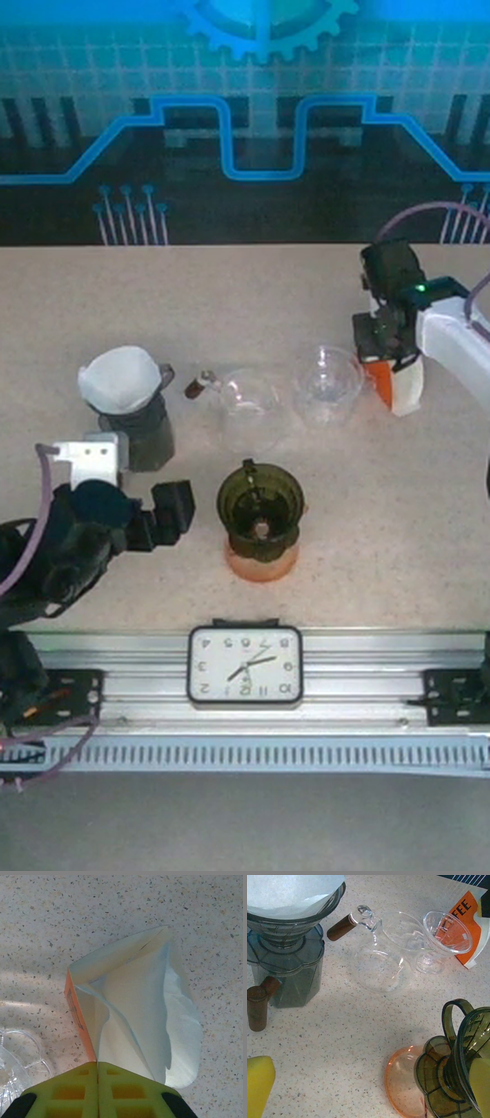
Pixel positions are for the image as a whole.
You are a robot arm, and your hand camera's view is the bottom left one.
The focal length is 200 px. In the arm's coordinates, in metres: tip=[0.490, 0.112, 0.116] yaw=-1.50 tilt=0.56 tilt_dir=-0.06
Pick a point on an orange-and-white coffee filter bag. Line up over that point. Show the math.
Orange-and-white coffee filter bag: pixel (86, 1021)
Going straight down, the gripper lands at: (89, 1045)
Error right in the image ≈ -0.002 m
Error up in the image ≈ 0.022 m
Image right, in the arm's axes = (cos(yaw), sin(yaw)) = (cos(-1.50), sin(-1.50)) = (0.071, -0.997)
Image up, in the arm's axes = (-sin(yaw), cos(yaw)) = (0.997, 0.071)
Move = error right * image right + error up * image up = -0.002 * (0.071, -0.997) + 0.022 * (0.997, 0.071) = (0.022, 0.004) m
Goal = tip + move = (0.490, 0.112) + (0.022, 0.004) = (0.512, 0.116) m
Distance to move = sqrt(0.022^2 + 0.004^2) = 0.022 m
Lined up before moving (within 0.02 m)? 0.022 >= 0.02, so no
